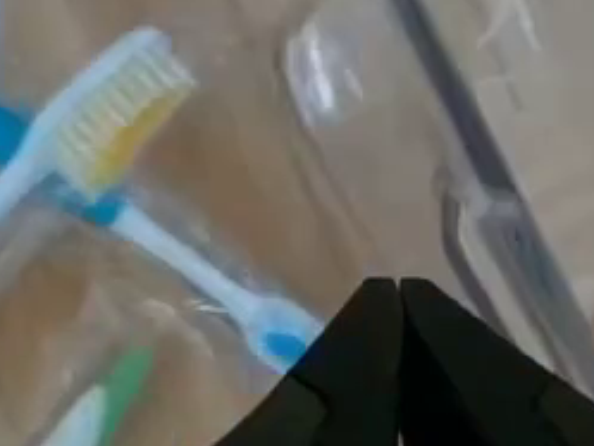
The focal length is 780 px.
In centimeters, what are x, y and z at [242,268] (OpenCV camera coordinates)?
(-1.2, 1.0, 17.0)

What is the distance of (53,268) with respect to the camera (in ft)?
0.534

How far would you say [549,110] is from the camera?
7.22 inches

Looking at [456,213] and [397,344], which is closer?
[397,344]

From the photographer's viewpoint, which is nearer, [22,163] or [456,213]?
[22,163]

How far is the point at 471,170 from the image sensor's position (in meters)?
0.180

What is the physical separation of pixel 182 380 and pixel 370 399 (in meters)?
0.105

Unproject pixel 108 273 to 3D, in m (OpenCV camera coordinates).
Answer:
(-0.039, 0.010, 0.165)

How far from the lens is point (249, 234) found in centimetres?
17.1

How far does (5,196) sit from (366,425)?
10.3 centimetres

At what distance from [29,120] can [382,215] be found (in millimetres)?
78

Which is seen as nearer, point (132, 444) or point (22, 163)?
point (22, 163)

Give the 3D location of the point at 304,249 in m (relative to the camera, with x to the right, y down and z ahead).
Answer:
(0.002, 0.006, 0.173)

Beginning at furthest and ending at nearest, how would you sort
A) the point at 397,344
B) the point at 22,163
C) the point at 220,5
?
the point at 220,5 > the point at 22,163 > the point at 397,344

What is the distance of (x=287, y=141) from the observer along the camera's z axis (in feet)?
0.562

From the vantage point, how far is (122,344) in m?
0.166

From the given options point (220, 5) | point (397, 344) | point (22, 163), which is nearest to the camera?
point (397, 344)

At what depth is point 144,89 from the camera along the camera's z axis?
5.52 inches

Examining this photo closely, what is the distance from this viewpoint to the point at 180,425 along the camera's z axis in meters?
0.170

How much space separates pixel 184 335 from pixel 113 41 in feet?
0.210

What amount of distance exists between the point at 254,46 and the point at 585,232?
9.2cm

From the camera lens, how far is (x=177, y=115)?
0.166 meters

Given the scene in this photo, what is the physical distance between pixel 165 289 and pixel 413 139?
0.212ft
